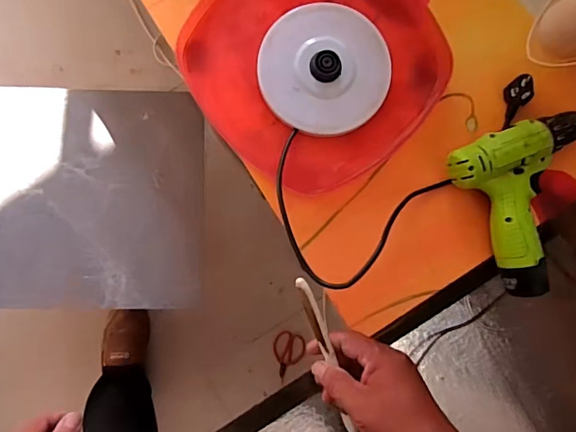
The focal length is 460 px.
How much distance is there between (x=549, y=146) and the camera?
55.2 cm

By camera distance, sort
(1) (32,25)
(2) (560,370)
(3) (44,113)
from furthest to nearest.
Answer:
1. (2) (560,370)
2. (1) (32,25)
3. (3) (44,113)

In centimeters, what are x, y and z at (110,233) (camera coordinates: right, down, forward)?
(-29.5, 2.9, 75.8)

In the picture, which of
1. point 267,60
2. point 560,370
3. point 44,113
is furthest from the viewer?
point 560,370

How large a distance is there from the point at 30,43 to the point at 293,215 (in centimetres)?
87.9

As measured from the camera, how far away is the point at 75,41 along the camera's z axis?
106.2 centimetres

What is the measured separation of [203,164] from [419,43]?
39.0cm

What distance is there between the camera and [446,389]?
1111 mm

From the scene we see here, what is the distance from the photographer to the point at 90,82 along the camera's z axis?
1055mm

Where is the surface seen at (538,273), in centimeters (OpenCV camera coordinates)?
(27.8, 6.4, 53.1)

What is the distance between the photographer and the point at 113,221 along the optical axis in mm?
755

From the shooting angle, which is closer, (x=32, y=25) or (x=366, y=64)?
(x=366, y=64)

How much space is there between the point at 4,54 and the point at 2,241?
0.557 m

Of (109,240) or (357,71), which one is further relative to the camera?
(109,240)

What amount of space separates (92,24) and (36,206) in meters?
0.551

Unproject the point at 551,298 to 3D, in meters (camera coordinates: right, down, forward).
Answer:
(0.716, 0.226, 1.301)

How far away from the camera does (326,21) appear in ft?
1.827

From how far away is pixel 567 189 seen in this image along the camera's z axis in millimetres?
582

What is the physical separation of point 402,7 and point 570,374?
1.239 m

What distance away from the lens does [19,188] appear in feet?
2.391

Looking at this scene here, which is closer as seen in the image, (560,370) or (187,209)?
(187,209)

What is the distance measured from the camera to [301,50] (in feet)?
1.814

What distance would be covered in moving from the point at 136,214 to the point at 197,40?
0.332 m
